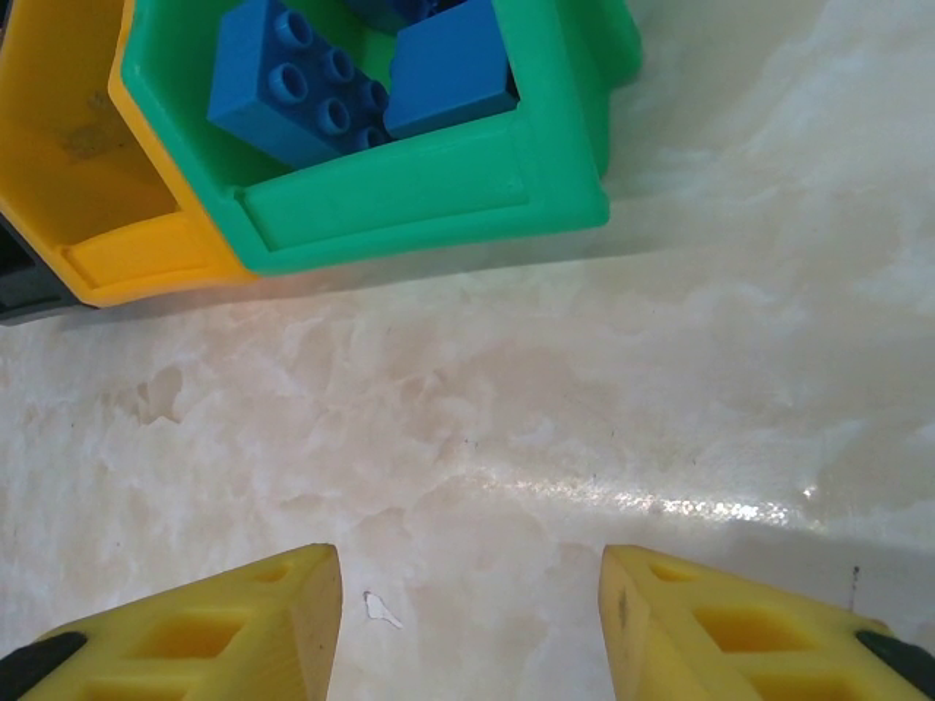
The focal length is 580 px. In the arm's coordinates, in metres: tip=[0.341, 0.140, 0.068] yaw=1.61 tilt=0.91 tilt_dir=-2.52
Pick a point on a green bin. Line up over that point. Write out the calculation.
Green bin: pixel (424, 190)
Where the gripper would land: (607, 553)
Error right in the picture ≈ -0.024 m
Error up in the picture ≈ 0.086 m
Picture right, in the arm's axes = (cos(yaw), sin(yaw)) = (cos(1.61), sin(1.61)) = (-0.039, 0.999)
Picture up, in the arm's axes = (-sin(yaw), cos(yaw)) = (-0.999, -0.039)
Move = error right · picture right + error up · picture up = -0.024 · (-0.039, 0.999) + 0.086 · (-0.999, -0.039) = (-0.085, -0.027) m
Target = tip + move = (0.341, 0.140) + (-0.085, -0.027) = (0.256, 0.113) m
Length of the move = √((-0.085)² + (-0.027)²) = 0.089 m
Lined up to begin with (within 0.02 m)? 0.089 ≥ 0.02, so no
